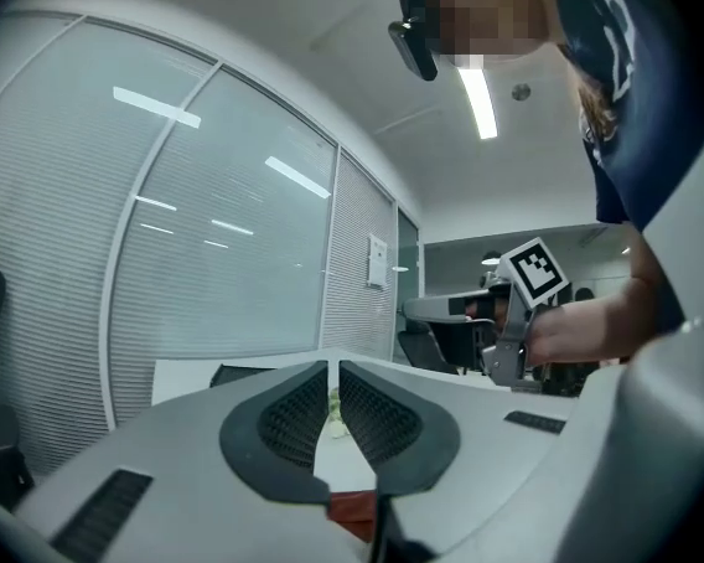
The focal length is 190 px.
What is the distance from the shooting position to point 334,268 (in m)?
1.318

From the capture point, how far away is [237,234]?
78.3cm

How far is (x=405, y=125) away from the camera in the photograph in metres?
1.974

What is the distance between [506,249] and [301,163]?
3.764 m

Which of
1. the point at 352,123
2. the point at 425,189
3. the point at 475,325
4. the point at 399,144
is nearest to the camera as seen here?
the point at 475,325

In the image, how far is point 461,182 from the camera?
2.759 metres

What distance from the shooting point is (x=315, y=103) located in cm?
123.6

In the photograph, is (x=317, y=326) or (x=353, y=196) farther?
(x=353, y=196)

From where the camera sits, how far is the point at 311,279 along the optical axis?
1.152 meters

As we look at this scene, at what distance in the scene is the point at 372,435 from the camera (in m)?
0.080

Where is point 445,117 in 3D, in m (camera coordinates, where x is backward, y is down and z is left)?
(-1.776, -2.048, -1.236)

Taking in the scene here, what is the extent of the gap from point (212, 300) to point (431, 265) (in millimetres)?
3771

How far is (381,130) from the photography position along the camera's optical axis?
194.9 centimetres

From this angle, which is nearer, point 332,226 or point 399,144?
point 332,226

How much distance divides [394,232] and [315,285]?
138.0 cm

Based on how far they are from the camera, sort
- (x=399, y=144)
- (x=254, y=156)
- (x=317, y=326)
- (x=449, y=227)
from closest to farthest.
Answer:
(x=254, y=156) → (x=317, y=326) → (x=399, y=144) → (x=449, y=227)

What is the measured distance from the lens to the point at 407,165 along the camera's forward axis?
2.806 metres

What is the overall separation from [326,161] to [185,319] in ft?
4.587

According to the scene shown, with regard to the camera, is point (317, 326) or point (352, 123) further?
point (352, 123)

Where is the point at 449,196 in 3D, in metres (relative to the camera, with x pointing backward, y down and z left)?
(-2.879, -1.431, -1.691)

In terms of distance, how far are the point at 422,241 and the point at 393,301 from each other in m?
1.547

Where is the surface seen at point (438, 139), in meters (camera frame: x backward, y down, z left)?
(-2.192, -2.020, -1.286)

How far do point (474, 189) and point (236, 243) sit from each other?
3446 mm
